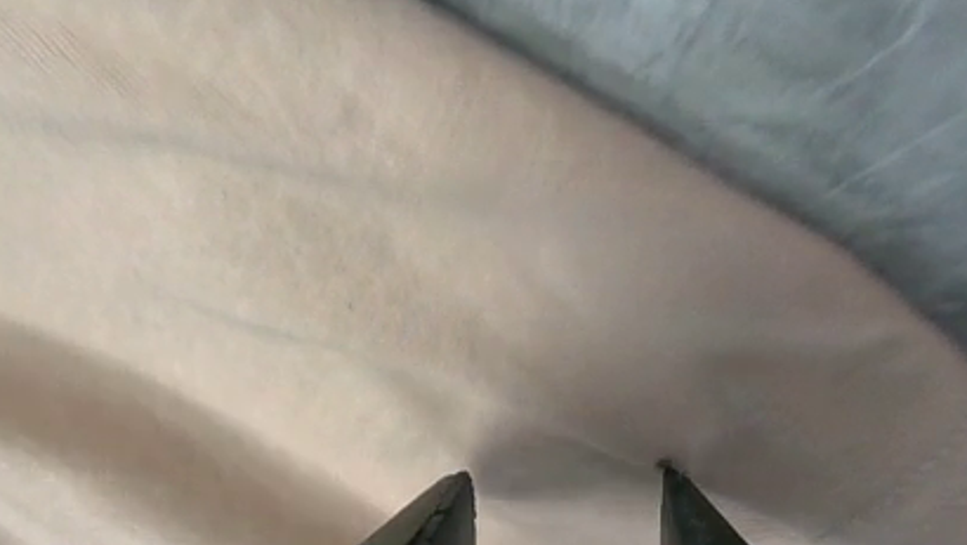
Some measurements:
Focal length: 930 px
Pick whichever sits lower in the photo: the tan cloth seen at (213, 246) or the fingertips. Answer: the fingertips
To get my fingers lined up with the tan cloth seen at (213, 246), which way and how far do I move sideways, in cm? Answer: 5.1 centimetres to the left
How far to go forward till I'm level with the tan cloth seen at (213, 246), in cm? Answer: 2.1 centimetres
